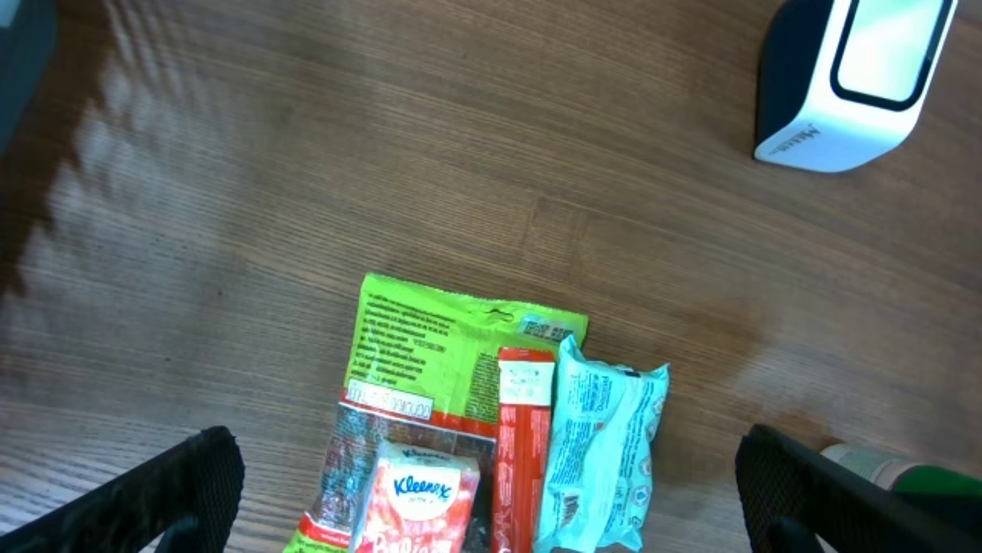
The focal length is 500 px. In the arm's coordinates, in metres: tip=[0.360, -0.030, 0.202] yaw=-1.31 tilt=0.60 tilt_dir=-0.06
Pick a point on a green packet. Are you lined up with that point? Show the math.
Green packet: at (431, 332)
Where the gripper would land if it went straight down: (417, 373)
Offset right in the picture ≈ 0.008 m
Offset up in the picture ≈ 0.023 m
Picture right, in the arm's axes = (cos(yaw), sin(yaw)) = (cos(-1.31), sin(-1.31)) = (0.258, -0.966)
Picture up, in the arm's axes = (-sin(yaw), cos(yaw)) = (0.966, 0.258)
Move = offset right * picture right + offset up * picture up = 0.008 * (0.258, -0.966) + 0.023 * (0.966, 0.258) = (0.024, -0.002) m
Goal = tip + move = (0.360, -0.030) + (0.024, -0.002) = (0.384, -0.032) m
Distance to move = sqrt(0.024^2 + (-0.002)^2) = 0.024 m
Lined up (within 0.02 m)? 0.024 >= 0.02, so no
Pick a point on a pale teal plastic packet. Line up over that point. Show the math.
Pale teal plastic packet: at (608, 397)
Where the gripper would land if it went straight down: (417, 373)
Offset right in the picture ≈ 0.109 m
Offset up in the picture ≈ -0.014 m
Picture right, in the arm's axes = (cos(yaw), sin(yaw)) = (cos(-1.31), sin(-1.31)) = (0.258, -0.966)
Picture up, in the arm's axes = (-sin(yaw), cos(yaw)) = (0.966, 0.258)
Move = offset right * picture right + offset up * picture up = 0.109 * (0.258, -0.966) + (-0.014) * (0.966, 0.258) = (0.015, -0.109) m
Goal = tip + move = (0.360, -0.030) + (0.015, -0.109) = (0.375, -0.139) m
Distance to move = sqrt(0.015^2 + (-0.109)^2) = 0.110 m
Lined up to begin with (within 0.02 m)? 0.110 >= 0.02, so no
